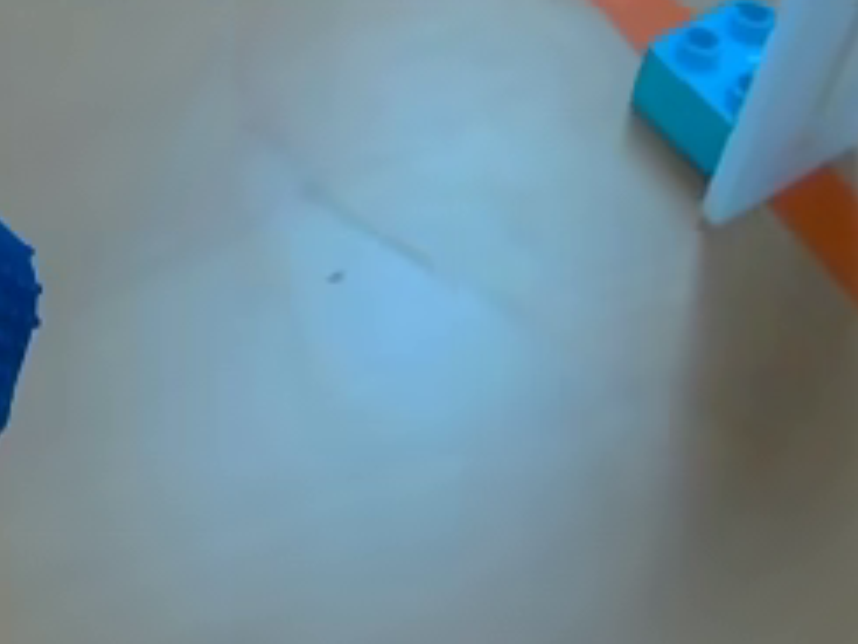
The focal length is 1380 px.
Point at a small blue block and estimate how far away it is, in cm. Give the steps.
Location: (705, 78)
Opposite edges: (669, 143), (726, 0)
Apparent size = sqrt((726 - 669)^2 + (143 - 0)^2) = 154 px
Real size ≈ 3.5 cm
Distance from the camera = focal length * real size / apparent size = 1380 * 3.5 / 154 = 31.4 cm
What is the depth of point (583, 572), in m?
0.244
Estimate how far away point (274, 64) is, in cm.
30.1
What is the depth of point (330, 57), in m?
0.305
